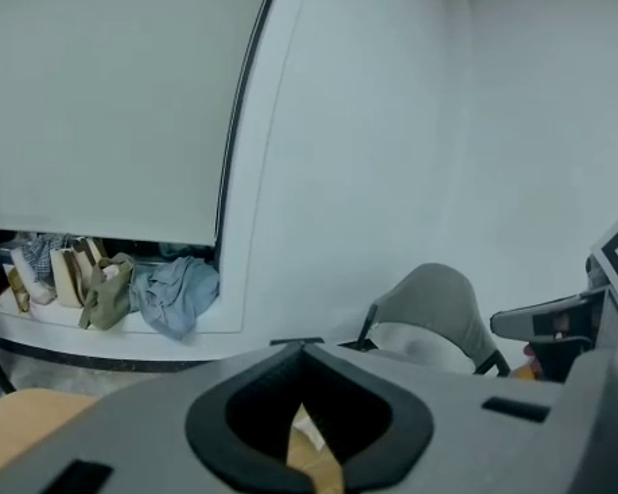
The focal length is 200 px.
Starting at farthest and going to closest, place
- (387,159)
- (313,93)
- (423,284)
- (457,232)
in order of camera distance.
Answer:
(457,232), (387,159), (423,284), (313,93)

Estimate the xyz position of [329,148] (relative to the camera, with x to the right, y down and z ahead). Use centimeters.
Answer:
(8.1, -38.8, 75.6)

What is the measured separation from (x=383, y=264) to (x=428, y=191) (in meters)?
0.504

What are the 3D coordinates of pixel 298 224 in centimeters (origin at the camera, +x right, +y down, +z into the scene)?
(-4.3, -9.2, 81.0)

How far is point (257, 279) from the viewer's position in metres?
0.816

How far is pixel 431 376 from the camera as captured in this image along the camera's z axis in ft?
0.216

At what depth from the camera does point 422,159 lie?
3.198 feet

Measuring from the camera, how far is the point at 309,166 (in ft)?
2.454

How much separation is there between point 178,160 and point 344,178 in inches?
27.01

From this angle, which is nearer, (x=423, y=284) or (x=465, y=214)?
(x=423, y=284)

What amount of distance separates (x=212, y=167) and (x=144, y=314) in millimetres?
653

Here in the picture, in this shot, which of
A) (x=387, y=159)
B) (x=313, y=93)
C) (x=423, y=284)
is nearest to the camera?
(x=313, y=93)

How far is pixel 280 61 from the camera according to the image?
22.22 inches

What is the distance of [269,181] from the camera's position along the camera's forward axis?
2.319ft

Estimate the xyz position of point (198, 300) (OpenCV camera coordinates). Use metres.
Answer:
(-0.462, 0.228, 0.776)

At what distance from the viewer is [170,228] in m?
0.772

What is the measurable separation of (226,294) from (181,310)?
0.620ft

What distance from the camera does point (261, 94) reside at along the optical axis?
0.586 m

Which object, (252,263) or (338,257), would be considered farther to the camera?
(338,257)

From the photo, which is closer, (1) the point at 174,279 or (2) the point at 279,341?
(1) the point at 174,279

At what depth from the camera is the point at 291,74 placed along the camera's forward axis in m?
0.600

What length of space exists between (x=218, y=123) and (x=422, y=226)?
1191 mm

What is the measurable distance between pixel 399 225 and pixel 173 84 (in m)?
1.238
